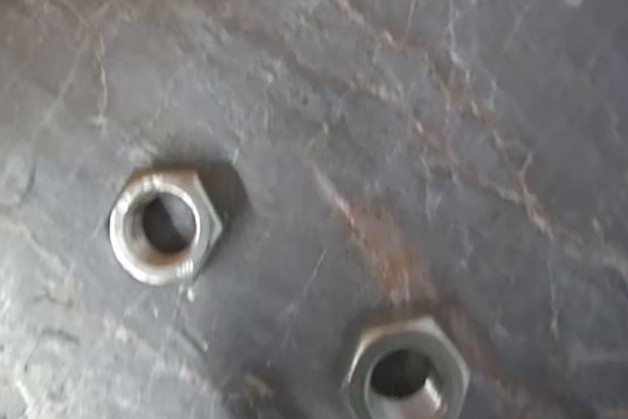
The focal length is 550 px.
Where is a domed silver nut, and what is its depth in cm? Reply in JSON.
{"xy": [168, 228], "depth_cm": 12.0}
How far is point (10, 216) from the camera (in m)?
0.120
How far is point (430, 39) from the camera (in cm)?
12.0
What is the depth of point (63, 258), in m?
0.121
